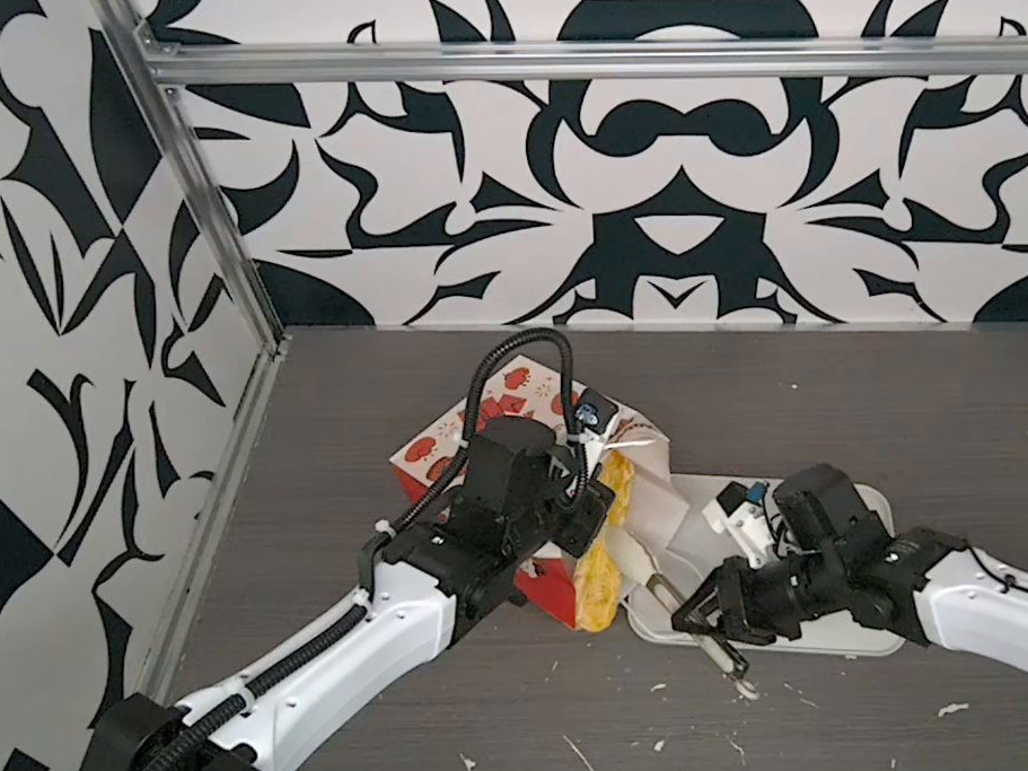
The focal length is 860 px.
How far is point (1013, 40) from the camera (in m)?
0.953
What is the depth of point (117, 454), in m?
0.926
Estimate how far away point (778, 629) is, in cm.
76.6
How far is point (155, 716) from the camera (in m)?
0.450
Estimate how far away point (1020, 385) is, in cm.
120.8
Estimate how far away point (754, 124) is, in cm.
103.3
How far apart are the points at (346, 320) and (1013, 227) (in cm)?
95.3
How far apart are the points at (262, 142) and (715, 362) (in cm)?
66.8
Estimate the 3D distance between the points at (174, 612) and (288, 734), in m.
0.654
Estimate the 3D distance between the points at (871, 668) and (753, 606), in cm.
24.8
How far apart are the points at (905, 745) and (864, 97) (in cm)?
72.2
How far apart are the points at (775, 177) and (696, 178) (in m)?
0.101
